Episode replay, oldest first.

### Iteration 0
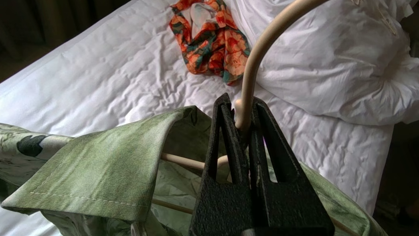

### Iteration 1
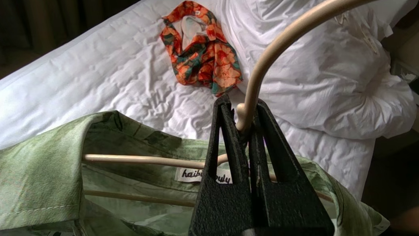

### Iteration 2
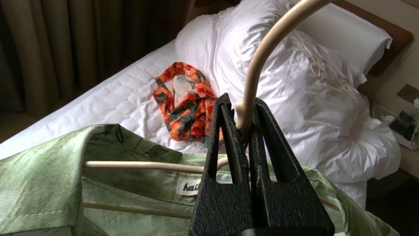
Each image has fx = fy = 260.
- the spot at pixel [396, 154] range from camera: 111.6 centimeters
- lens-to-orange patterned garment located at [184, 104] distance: 98.5 centimeters
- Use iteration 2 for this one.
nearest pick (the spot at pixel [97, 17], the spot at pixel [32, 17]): The spot at pixel [32, 17]
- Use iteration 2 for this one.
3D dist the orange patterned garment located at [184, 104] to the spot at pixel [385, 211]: 145.2 centimeters
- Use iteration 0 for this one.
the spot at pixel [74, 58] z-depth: 86.2 centimeters
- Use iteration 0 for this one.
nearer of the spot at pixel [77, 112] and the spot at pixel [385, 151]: The spot at pixel [77, 112]
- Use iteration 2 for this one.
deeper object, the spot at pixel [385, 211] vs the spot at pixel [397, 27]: The spot at pixel [385, 211]
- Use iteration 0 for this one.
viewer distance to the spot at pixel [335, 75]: 83.4 centimeters
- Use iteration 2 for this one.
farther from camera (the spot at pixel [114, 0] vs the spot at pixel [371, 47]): The spot at pixel [114, 0]
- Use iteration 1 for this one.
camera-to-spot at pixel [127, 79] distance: 89.7 centimeters
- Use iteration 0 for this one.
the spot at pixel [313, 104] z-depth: 89.8 centimeters
